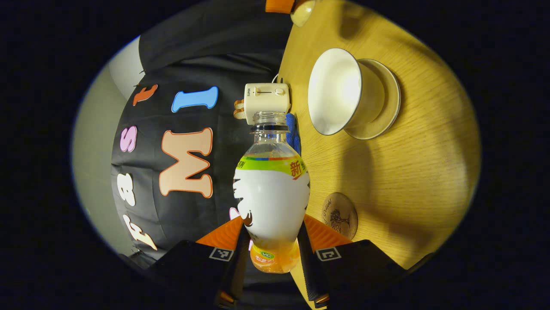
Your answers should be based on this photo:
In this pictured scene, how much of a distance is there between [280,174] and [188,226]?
0.89 metres

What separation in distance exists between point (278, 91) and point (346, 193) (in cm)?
46.8

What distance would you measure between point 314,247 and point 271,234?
0.120ft

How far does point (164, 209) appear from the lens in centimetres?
59.6

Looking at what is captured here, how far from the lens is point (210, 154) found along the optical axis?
2.325 feet

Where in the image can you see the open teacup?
(339,92)

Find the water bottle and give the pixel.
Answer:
(271,198)

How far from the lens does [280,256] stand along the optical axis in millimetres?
104

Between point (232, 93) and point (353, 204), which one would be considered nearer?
point (353, 204)

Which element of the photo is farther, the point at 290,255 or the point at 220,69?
the point at 220,69

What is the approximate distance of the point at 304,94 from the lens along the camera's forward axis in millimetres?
407

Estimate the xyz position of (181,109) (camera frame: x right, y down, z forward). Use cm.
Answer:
(-60.3, -34.9, 69.5)

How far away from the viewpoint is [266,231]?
96mm

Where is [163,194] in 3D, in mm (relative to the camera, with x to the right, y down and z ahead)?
(-679, 262, 609)

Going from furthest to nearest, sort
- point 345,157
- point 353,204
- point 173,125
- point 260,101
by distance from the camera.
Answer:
1. point 173,125
2. point 260,101
3. point 345,157
4. point 353,204

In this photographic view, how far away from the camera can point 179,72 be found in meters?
0.70

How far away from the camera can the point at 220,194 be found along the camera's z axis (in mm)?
698

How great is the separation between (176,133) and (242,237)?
2.780 feet

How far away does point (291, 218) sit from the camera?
9.6 cm
